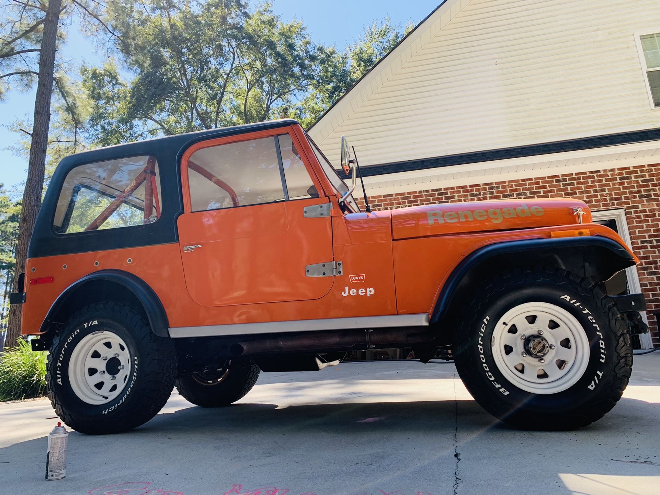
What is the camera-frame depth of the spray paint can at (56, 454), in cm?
266.2
